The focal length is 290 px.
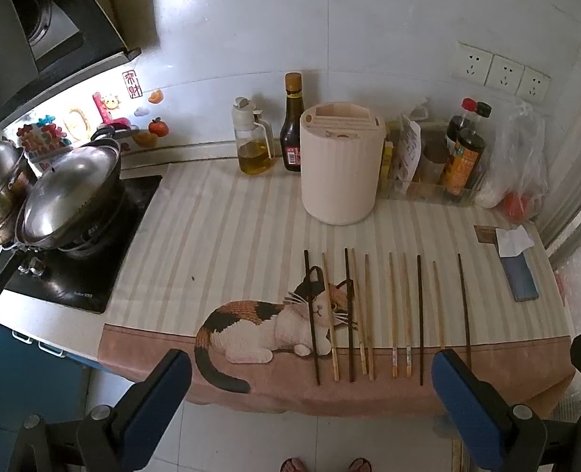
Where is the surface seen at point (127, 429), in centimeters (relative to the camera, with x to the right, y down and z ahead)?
(-4.9, 5.4, 6.0)

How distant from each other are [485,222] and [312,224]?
0.396 metres

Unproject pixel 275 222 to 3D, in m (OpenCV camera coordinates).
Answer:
(-0.030, -0.027, 0.574)

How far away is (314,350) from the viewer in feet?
1.353

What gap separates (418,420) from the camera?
90.0cm

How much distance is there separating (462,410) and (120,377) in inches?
58.26

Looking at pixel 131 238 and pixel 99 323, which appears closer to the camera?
pixel 99 323

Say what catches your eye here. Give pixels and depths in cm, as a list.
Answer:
- cat-print cloth [238, 327]: 44.5 cm
- lidded wok [68, 200]: 47.8 cm
- cream utensil holder [338, 166]: 44.3 cm
- oil bottle [253, 146]: 60.8 cm
- dark sauce bottle [291, 127]: 57.0 cm
- dark phone [518, 275]: 44.8 cm

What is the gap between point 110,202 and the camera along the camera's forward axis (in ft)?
1.755

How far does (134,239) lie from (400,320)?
561mm

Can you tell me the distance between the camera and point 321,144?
1.389 feet

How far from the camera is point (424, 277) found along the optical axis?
0.481m

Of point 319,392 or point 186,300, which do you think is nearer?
point 319,392

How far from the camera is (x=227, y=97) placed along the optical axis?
1.926 feet

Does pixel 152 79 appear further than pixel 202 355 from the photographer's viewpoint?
Yes

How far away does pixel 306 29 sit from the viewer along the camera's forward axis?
1.475 feet

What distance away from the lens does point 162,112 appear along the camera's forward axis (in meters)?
0.618

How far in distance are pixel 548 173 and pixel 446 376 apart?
2.374 ft
